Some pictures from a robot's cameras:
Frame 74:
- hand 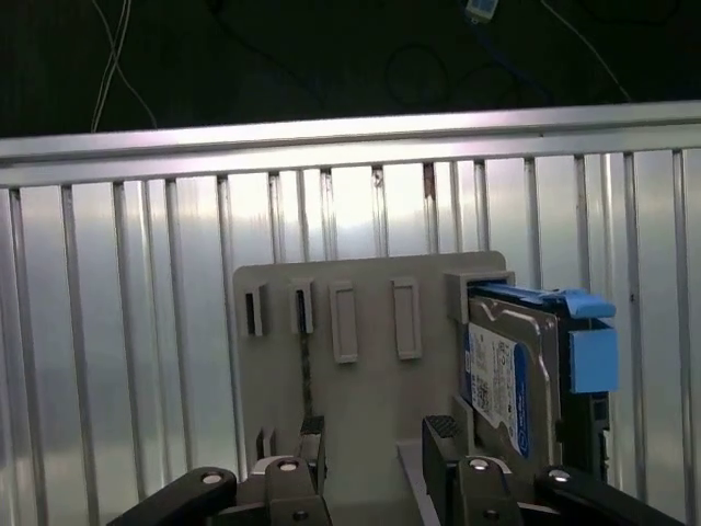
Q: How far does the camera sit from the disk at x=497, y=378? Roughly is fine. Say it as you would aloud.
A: Twenty-five centimetres
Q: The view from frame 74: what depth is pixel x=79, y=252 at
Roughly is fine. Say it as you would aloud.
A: Thirty-three centimetres
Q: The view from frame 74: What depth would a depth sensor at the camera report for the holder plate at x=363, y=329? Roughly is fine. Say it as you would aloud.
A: Thirty-three centimetres
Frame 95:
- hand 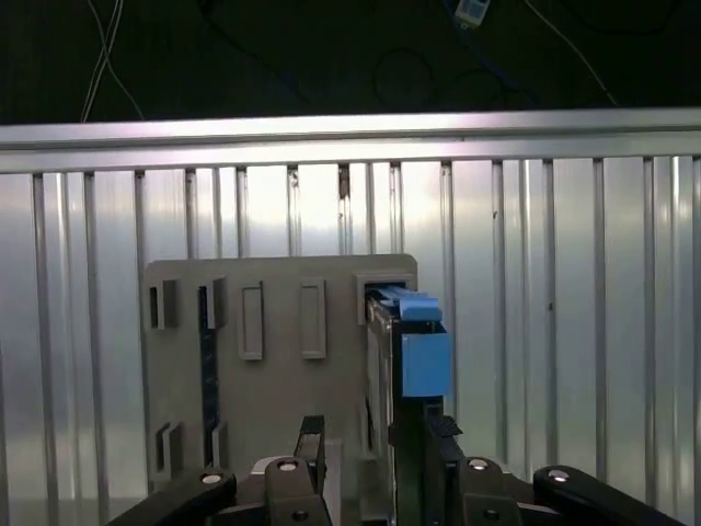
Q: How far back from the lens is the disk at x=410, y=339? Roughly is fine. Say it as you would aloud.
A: Eighteen centimetres
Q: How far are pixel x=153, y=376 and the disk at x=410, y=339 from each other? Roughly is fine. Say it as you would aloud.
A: Twenty-four centimetres
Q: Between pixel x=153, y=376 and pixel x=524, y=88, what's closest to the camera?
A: Pixel x=153, y=376
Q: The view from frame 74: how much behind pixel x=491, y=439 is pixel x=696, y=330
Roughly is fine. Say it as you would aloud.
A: Eight centimetres
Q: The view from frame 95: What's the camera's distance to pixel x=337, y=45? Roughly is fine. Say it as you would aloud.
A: One hundred sixteen centimetres
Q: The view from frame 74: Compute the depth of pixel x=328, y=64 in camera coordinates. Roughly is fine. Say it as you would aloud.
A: One hundred sixteen centimetres
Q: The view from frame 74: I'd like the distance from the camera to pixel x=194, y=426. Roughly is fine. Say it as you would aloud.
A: Thirty-four centimetres
